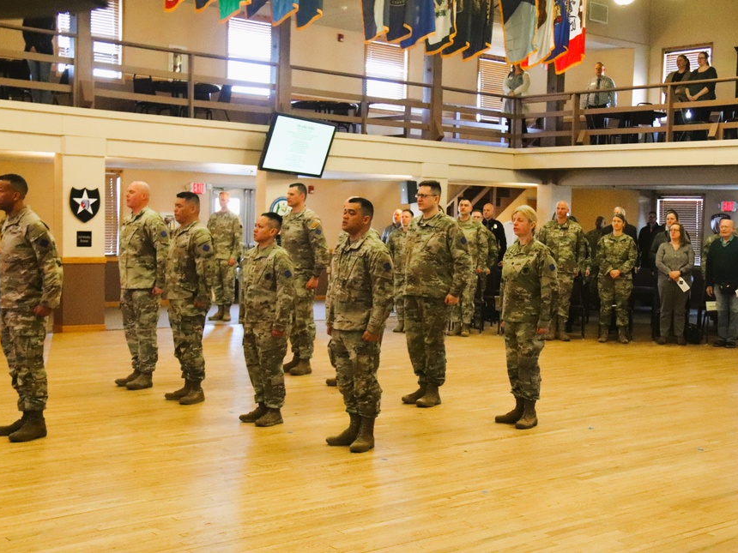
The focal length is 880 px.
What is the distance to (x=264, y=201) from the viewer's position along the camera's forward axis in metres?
12.4

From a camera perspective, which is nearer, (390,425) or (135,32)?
(390,425)

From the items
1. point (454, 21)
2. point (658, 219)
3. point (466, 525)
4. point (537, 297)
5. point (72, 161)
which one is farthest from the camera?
point (658, 219)

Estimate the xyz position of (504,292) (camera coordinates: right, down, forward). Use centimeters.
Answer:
(96, 12, 627)

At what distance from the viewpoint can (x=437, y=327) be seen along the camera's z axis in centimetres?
660

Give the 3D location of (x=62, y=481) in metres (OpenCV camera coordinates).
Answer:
(-1.62, 1.09, 4.64)

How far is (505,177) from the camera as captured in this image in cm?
1450

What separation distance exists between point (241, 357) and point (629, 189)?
1087 centimetres

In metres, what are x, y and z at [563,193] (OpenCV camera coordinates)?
(3.33, -1.43, 15.09)

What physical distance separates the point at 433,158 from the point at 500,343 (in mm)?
4110

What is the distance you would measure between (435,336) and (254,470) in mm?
2123

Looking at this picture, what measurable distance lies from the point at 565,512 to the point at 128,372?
15.9 feet

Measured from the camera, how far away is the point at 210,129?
1173 cm

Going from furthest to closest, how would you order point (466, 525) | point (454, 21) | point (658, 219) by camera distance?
point (658, 219) → point (454, 21) → point (466, 525)

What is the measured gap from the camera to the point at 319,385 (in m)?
7.53

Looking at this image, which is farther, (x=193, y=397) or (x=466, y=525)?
(x=193, y=397)

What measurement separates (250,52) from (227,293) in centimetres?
566

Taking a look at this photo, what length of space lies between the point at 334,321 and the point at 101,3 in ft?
13.7

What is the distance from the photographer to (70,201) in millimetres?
10662

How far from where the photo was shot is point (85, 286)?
1090cm

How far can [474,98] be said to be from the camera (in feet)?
60.1

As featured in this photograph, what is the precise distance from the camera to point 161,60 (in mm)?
15139
